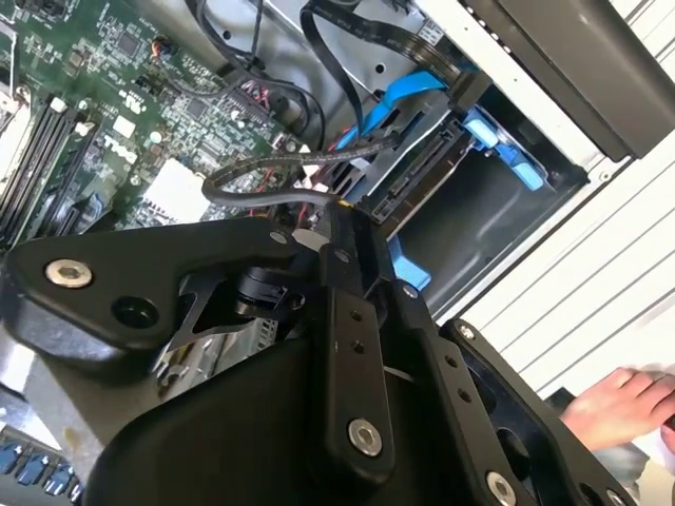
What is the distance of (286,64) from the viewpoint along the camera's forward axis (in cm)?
30.9

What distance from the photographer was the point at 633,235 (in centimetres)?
37.2

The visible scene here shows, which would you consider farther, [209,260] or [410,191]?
[410,191]

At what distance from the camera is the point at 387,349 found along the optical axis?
0.374 feet

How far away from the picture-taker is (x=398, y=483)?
7.0cm

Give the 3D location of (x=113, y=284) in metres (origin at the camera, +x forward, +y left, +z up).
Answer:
(0.073, 0.039, -0.006)

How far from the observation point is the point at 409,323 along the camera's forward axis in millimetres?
113

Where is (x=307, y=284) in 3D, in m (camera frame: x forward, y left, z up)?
(0.111, 0.008, -0.009)

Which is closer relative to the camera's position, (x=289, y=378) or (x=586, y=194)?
(x=289, y=378)

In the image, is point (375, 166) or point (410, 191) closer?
point (410, 191)

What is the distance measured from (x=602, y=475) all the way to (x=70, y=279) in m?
0.112

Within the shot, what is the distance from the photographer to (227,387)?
0.238 ft

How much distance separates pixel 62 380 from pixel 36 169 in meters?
0.319

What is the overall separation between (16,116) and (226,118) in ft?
0.512

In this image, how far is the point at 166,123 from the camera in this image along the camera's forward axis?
0.315m

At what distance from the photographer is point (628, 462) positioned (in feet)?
2.437

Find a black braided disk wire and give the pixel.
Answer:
(262, 198)

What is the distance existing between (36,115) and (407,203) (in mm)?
284
